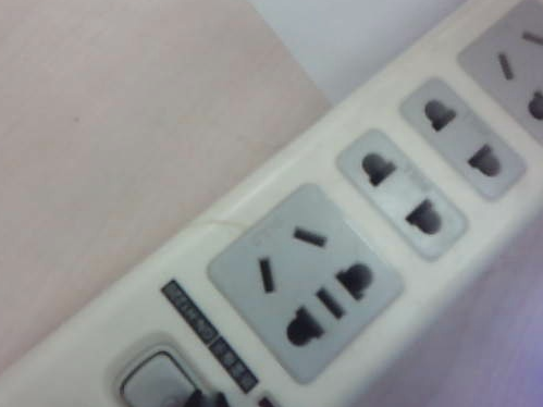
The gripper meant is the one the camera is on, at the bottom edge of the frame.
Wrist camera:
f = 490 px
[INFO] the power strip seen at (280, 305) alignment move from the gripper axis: 1.4cm right, then 0.6cm up
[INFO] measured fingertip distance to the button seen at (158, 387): 1.3cm
